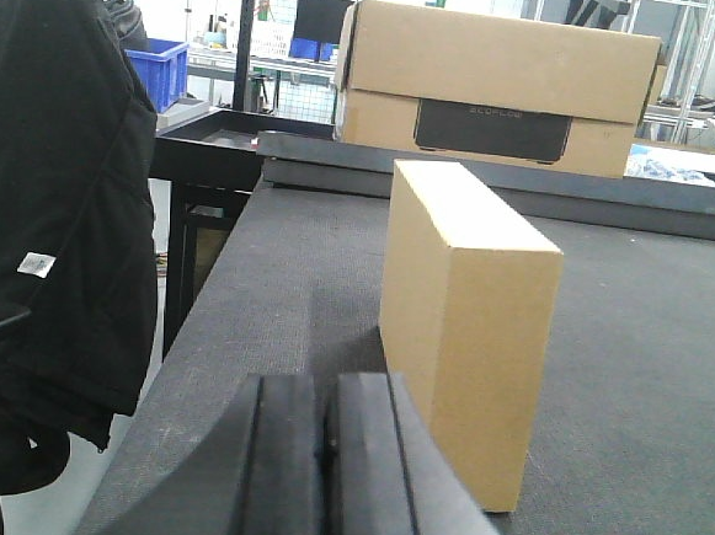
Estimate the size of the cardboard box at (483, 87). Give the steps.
Actual size ≈ 49.3 cm
Edge pixels: (338, 68), (643, 108)
Size in the image = √((643 - 338)² + (108 - 68)²) = 308 px
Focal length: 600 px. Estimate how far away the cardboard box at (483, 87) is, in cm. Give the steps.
Depth = focal length · actual size / size in the image = 600 · 49.3 / 308 = 96.0 cm
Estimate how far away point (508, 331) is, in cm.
29.6
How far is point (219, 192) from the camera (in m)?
1.51
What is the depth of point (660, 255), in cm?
86.5
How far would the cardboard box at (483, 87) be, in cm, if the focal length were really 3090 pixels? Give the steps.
Depth = focal length · actual size / size in the image = 3090 · 49.3 / 308 = 494.6 cm
